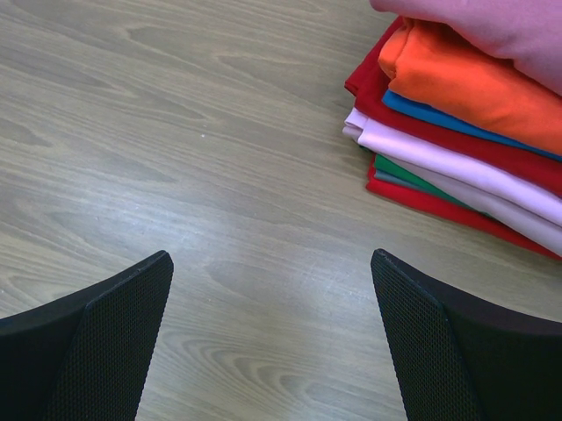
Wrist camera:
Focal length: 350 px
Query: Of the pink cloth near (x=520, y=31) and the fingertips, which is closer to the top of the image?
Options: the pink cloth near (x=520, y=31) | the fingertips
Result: the pink cloth near (x=520, y=31)
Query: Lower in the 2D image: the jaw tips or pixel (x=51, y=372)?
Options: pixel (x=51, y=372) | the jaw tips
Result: pixel (x=51, y=372)
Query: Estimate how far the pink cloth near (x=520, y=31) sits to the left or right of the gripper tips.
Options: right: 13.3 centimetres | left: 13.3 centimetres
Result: right: 13.3 centimetres
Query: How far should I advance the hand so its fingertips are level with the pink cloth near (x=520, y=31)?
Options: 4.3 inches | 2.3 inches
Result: 4.3 inches
